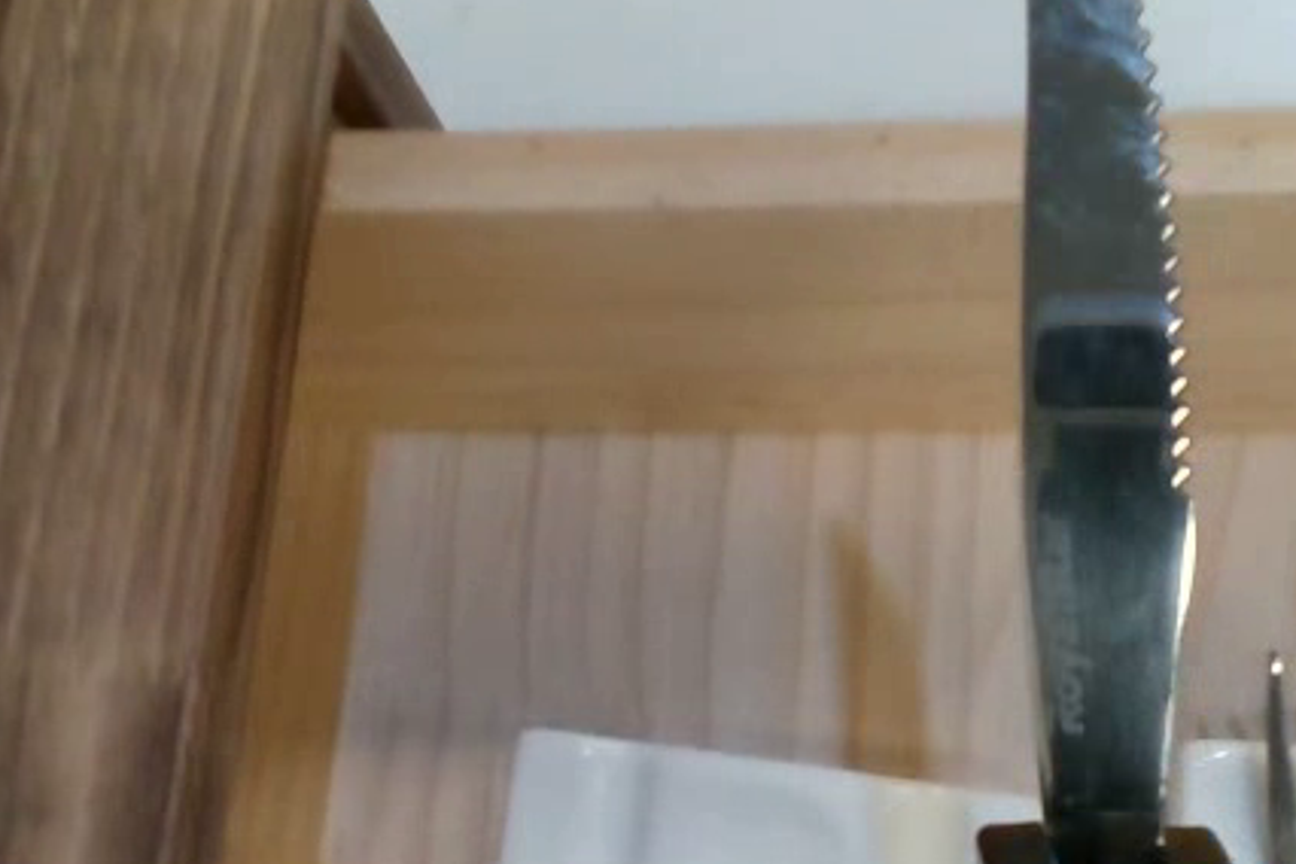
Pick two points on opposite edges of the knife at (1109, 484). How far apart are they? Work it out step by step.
Actual span ~ 1.4 cm
Edge pixels: (1028, 488), (1186, 482)
Span in the image = sqrt((1186 - 1028)**2 + (488 - 482)**2) = 158 px
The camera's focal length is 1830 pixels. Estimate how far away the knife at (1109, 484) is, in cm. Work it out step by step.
Distance = focal length * actual span / span in the image = 1830 * 1.4 / 158 = 16.2 cm
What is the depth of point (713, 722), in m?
0.36
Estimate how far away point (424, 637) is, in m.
0.37
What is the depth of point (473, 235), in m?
0.31
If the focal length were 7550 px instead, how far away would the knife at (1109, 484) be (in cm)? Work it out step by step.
Distance = focal length * actual span / span in the image = 7550 * 1.4 / 158 = 66.9 cm
